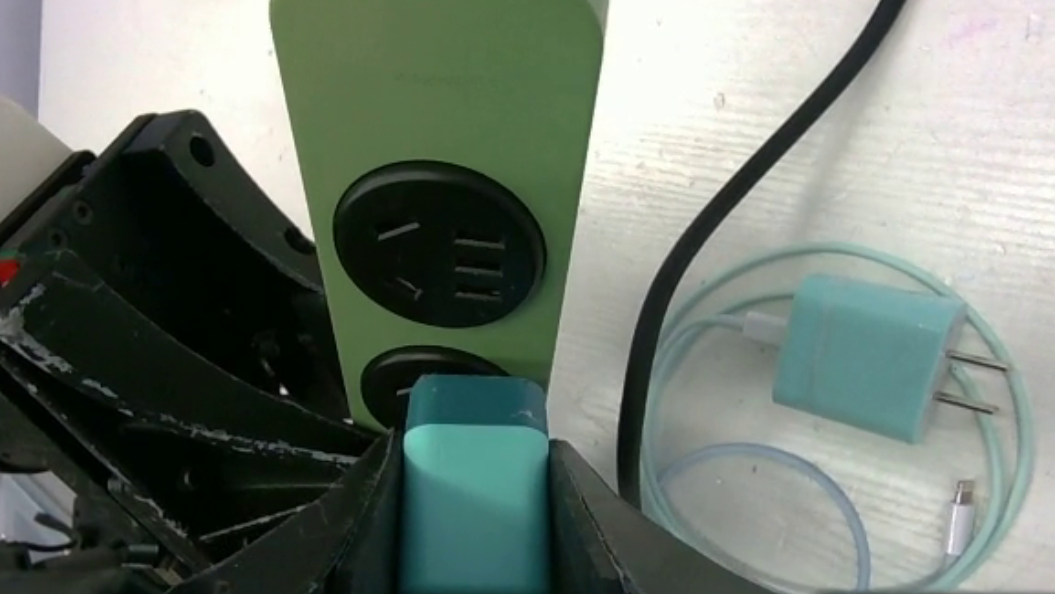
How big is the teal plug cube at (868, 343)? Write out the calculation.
True size ≈ 4.1 cm
Edges: (845, 422), (886, 285)
Size in pixels = √((886 − 845)² + (422 − 285)²) = 143 px
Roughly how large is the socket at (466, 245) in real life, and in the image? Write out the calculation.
True size ≈ 3.5 cm
Edges: (337, 245), (543, 245)
Size in pixels = 543 − 337 = 206 px
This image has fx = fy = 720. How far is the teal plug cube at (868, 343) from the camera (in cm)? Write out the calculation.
Depth = focal length × true size / size in pixels = 720 × 4.1 / 143 = 20.6 cm
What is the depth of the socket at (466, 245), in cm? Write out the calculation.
Depth = focal length × true size / size in pixels = 720 × 3.5 / 206 = 12.2 cm
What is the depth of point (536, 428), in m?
0.133
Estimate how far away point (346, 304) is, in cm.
13.8
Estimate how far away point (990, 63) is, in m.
0.206
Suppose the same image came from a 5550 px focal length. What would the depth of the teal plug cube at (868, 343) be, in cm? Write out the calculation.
Depth = focal length × true size / size in pixels = 5550 × 4.1 / 143 = 159.1 cm
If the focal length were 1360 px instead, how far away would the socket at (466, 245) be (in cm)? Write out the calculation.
Depth = focal length × true size / size in pixels = 1360 × 3.5 / 206 = 23.1 cm
